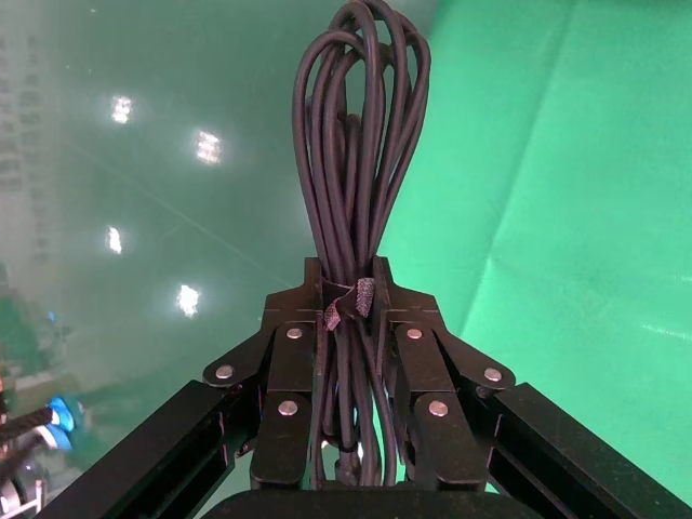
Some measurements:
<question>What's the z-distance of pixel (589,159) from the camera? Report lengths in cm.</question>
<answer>About 34.7 centimeters.</answer>
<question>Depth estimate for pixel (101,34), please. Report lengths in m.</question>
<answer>Somewhere near 0.650 meters.</answer>
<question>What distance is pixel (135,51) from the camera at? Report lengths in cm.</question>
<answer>61.2 centimeters, roughly.</answer>
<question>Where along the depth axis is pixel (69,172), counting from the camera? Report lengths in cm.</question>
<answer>Depth: 79.3 centimeters.</answer>
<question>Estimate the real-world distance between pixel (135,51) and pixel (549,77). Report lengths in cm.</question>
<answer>About 52.2 centimeters.</answer>
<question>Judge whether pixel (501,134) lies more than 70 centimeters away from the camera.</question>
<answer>No</answer>
